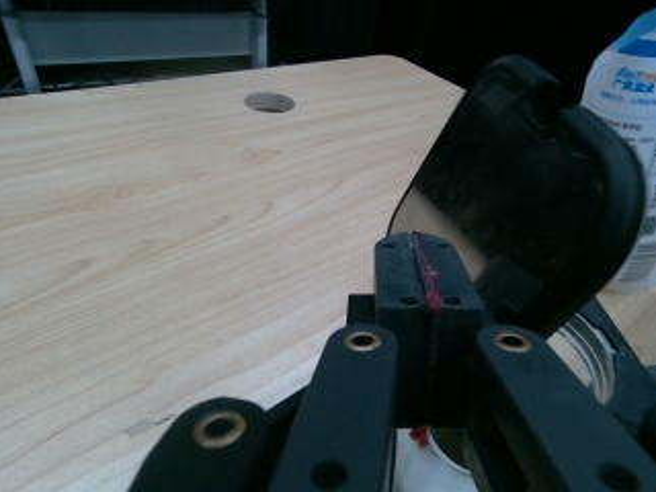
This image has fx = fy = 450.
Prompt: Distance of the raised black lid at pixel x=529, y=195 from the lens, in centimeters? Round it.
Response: ~9 cm

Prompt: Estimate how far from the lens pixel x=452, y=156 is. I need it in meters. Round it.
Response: ~0.14 m

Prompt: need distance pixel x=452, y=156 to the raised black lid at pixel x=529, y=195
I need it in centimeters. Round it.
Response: ~5 cm

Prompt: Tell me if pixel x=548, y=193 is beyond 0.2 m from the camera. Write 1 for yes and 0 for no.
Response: 0

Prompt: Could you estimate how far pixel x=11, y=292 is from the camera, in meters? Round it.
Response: ~0.24 m

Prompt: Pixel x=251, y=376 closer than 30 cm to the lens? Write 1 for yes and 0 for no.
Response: 1

